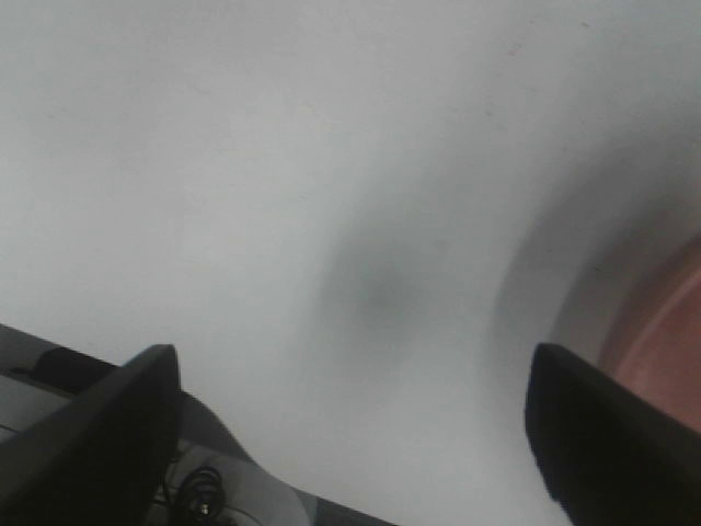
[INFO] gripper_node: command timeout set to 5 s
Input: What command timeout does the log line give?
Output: 5 s
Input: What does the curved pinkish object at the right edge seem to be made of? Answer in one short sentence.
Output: It seems to be made of smooth plastic or ceramic.
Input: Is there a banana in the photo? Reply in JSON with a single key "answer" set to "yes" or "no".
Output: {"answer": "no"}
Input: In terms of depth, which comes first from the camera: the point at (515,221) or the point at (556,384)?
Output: point at (556,384)
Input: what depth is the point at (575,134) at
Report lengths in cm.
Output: 19.7
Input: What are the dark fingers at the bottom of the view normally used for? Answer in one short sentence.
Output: They are normally used for gripping and picking up objects.
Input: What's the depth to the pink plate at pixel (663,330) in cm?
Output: 20.1
